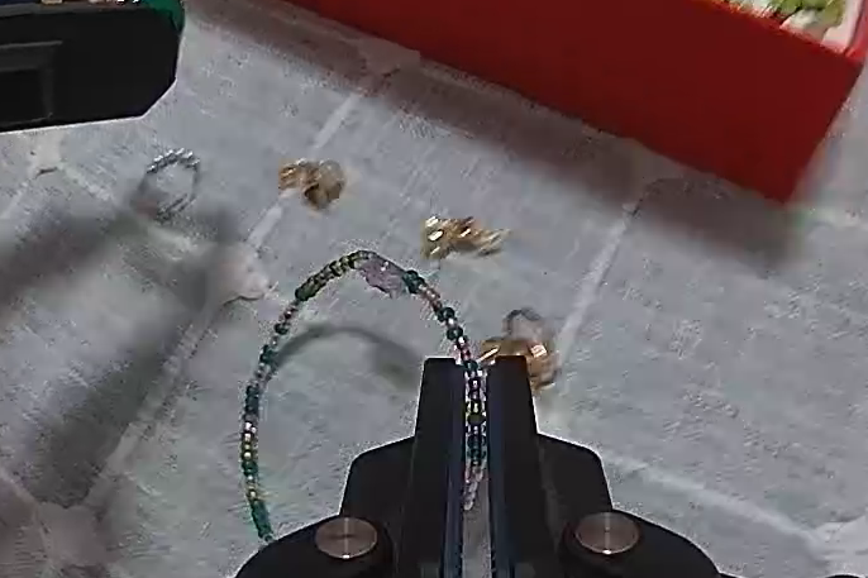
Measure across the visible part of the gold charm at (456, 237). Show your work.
Actual span ≈ 1.8 cm
Edges: (423, 236), (503, 239)
Span in pixels = sqrt((503 - 423)^2 + (239 - 236)^2) = 80 px
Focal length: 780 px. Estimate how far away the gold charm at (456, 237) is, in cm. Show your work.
Distance from the camera = focal length * actual span / span in pixels = 780 * 1.8 / 80 = 17.6 cm
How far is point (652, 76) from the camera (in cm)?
15.6
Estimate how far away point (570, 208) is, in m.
0.174
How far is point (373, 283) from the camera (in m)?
0.166
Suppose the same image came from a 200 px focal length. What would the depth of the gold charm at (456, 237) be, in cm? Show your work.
Distance from the camera = focal length * actual span / span in pixels = 200 * 1.8 / 80 = 4.5 cm
